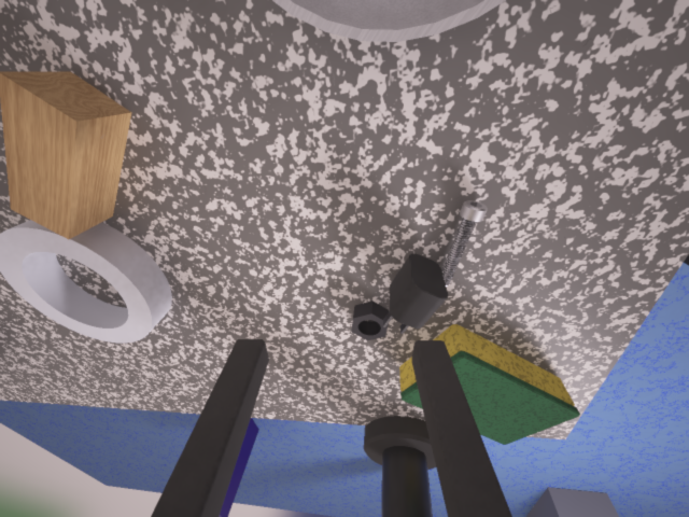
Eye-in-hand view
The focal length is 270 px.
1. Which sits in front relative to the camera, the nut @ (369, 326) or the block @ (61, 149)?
block
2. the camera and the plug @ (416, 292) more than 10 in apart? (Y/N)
N
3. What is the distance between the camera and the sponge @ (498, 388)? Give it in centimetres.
19.2
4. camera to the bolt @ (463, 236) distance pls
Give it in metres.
0.153
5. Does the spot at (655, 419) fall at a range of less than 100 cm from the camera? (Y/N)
N
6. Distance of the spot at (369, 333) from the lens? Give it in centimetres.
20.5
